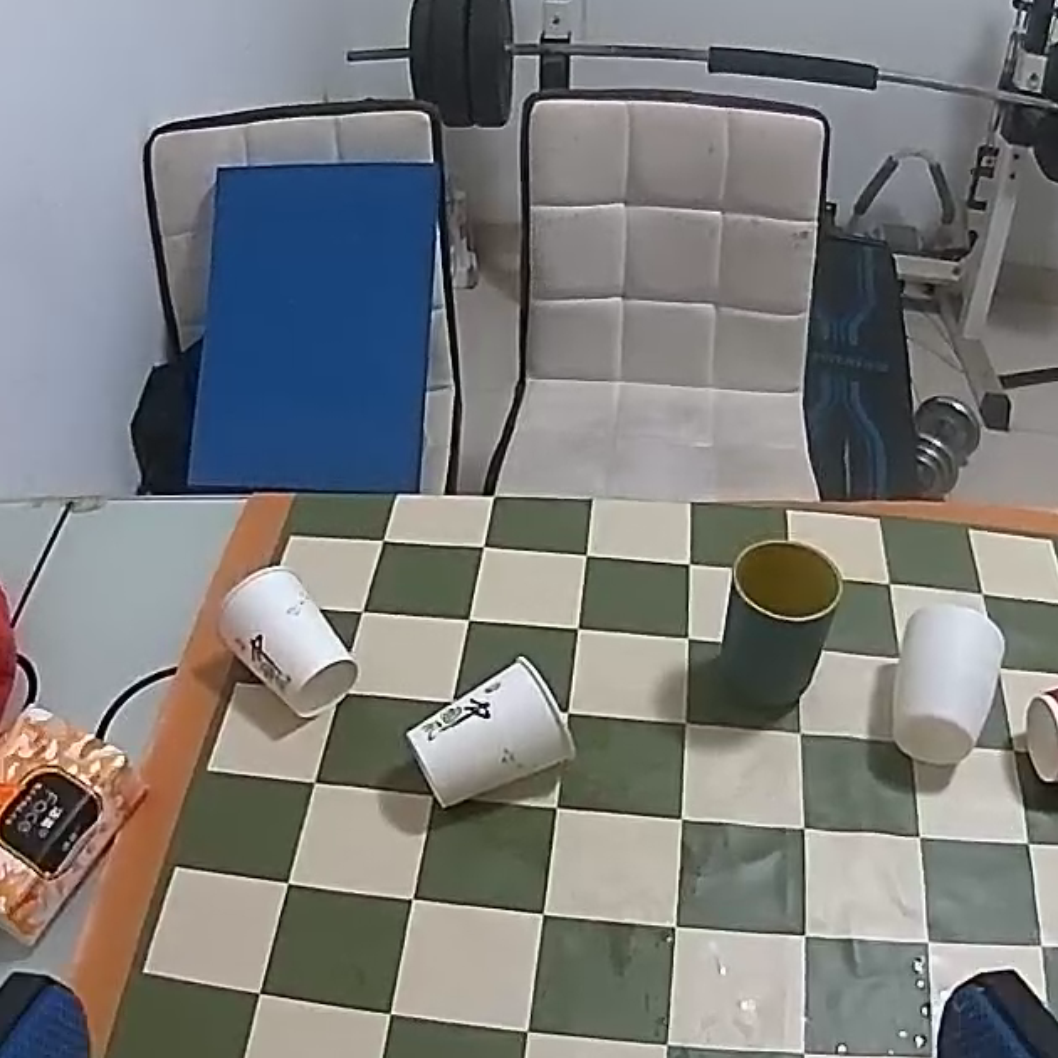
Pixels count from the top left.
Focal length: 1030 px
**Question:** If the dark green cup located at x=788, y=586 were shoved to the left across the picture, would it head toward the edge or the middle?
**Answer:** the middle

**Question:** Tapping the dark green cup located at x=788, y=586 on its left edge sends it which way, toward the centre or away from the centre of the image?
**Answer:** away from the centre

